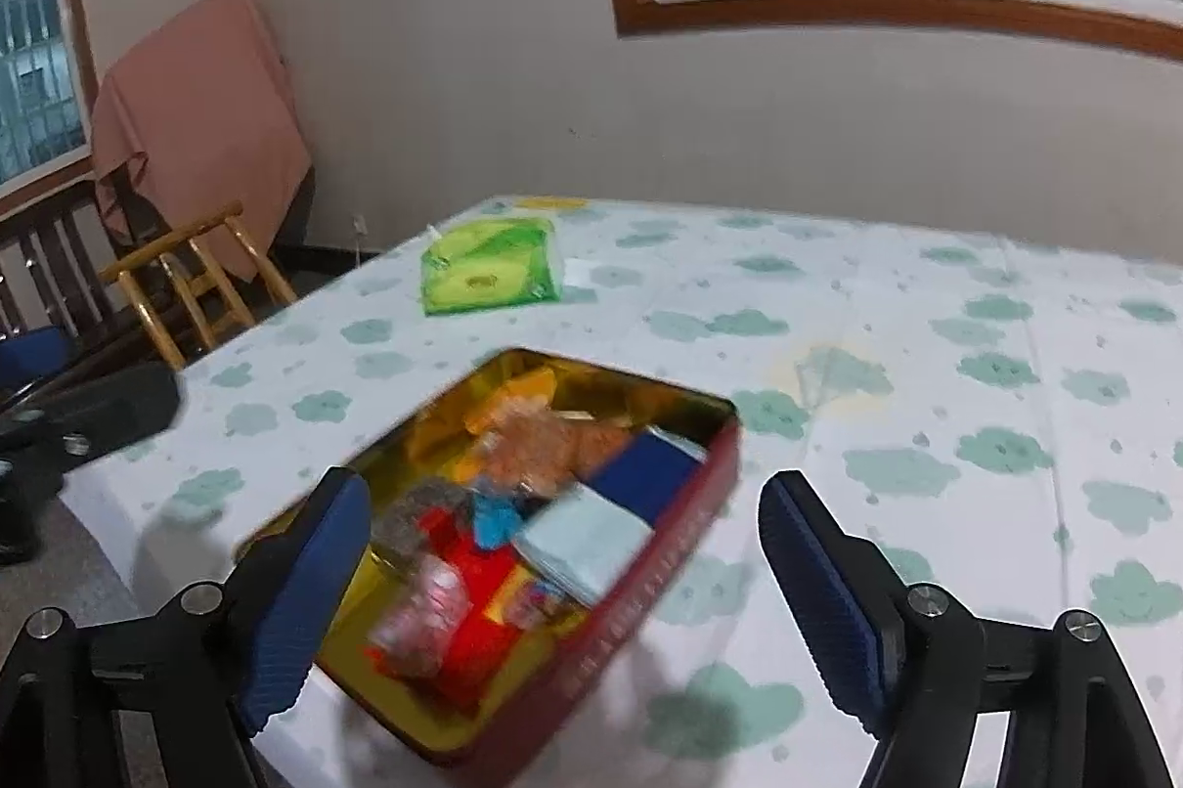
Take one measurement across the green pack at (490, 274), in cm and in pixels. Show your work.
Physical size ~ 8.8 cm
Edge pixels: (484, 219), (494, 307)
Apparent size = sqrt((494 - 484)**2 + (307 - 219)**2) = 89 px
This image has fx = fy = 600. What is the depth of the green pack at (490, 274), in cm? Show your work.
Depth = focal length * physical size / apparent size = 600 * 8.8 / 89 = 59.3 cm
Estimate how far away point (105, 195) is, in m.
1.83
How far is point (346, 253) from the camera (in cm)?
242.6
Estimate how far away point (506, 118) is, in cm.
166.9
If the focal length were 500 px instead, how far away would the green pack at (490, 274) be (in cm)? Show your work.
Depth = focal length * physical size / apparent size = 500 * 8.8 / 89 = 49.4 cm
